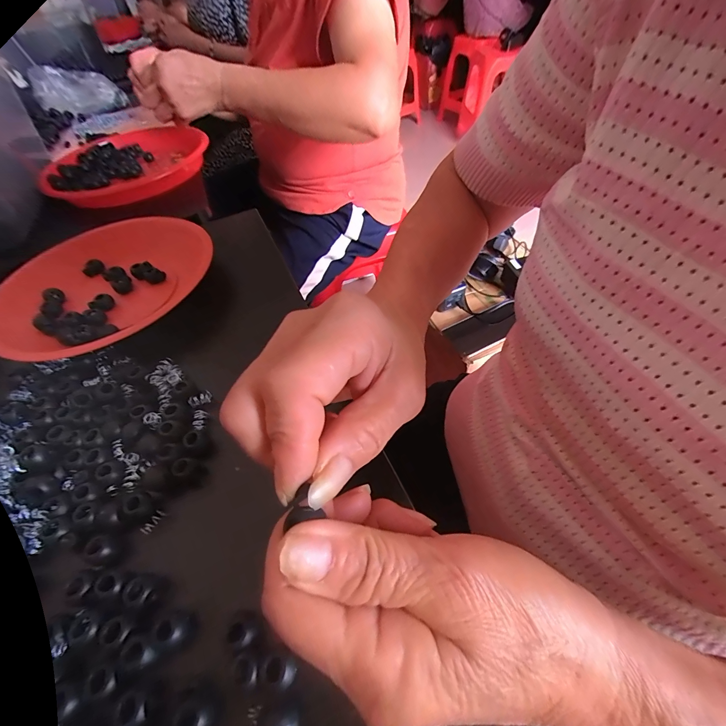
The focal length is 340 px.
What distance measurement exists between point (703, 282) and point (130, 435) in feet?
1.063

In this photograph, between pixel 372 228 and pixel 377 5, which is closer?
pixel 377 5

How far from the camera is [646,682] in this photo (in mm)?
103

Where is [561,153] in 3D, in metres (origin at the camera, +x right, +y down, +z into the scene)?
(0.136, -0.144, 0.233)

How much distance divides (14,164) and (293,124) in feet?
1.291

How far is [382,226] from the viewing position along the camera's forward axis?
2.696 ft

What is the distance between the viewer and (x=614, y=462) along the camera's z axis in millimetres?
212

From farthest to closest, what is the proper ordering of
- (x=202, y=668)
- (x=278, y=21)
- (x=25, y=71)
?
(x=25, y=71) > (x=278, y=21) > (x=202, y=668)

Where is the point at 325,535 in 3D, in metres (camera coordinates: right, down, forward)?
(-0.012, 0.056, 0.111)

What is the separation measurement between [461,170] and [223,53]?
1.387 meters

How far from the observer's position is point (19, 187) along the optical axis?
0.445 metres

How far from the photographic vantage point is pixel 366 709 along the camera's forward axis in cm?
9.5

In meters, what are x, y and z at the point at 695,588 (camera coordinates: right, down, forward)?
(0.182, 0.123, 0.186)

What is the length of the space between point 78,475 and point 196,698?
0.468 feet

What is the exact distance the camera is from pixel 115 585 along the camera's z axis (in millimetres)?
169

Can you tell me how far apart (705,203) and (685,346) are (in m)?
0.063

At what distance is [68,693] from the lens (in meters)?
0.146

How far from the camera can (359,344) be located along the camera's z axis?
130mm

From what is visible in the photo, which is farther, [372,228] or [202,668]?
[372,228]

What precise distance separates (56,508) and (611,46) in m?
0.396

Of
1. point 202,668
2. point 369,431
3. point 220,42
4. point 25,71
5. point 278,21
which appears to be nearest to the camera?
point 369,431

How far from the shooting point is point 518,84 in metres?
0.230
